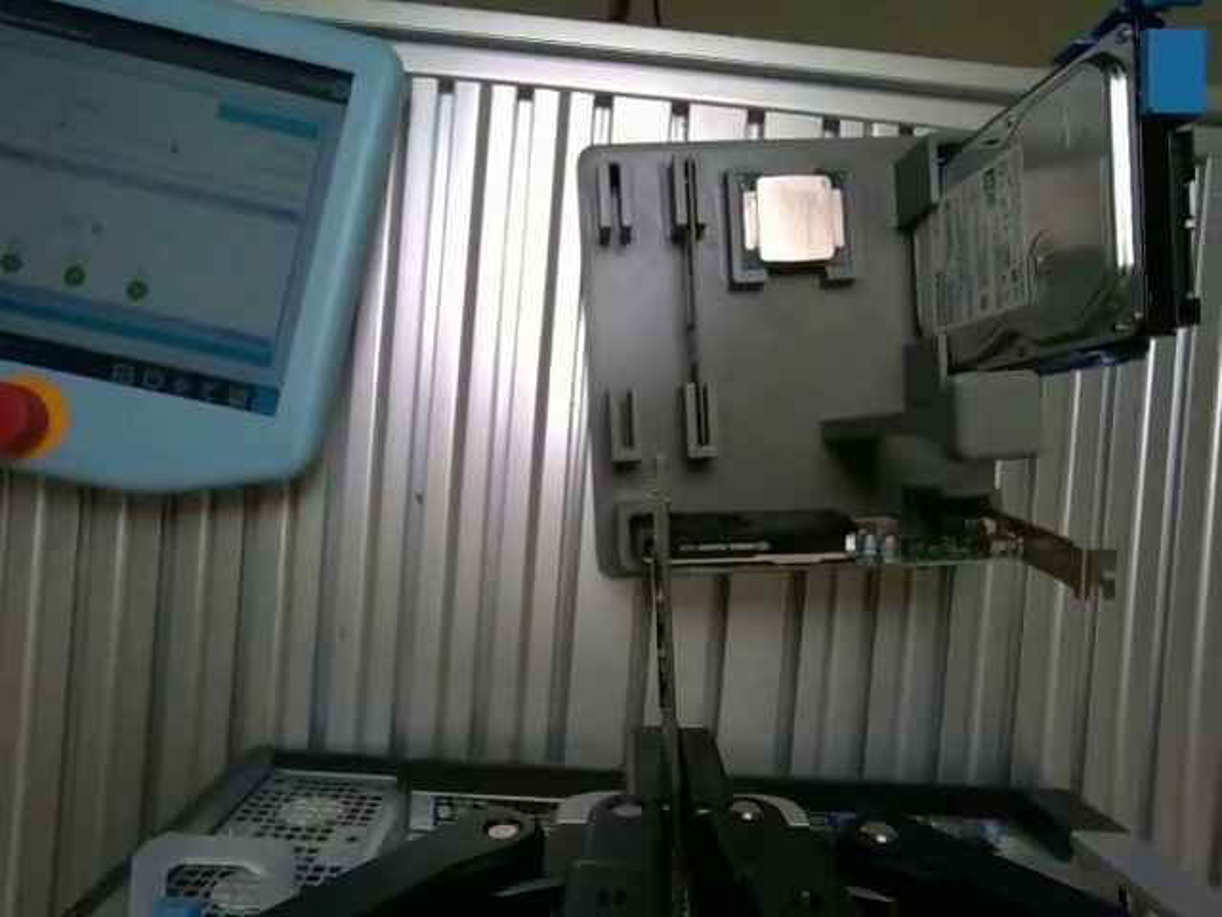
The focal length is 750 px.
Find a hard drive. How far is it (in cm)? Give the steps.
Position in the image: (1041, 249)
Endpoints: (1052, 76), (1056, 370)
Apparent size = √((1056 - 1052)² + (370 - 76)²) = 294 px
Real size ≈ 10.6 cm
Depth = focal length · real size / apparent size = 750 · 10.6 / 294 = 27.0 cm
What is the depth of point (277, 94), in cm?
34.4
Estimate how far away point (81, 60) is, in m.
0.340
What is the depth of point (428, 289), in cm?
37.8
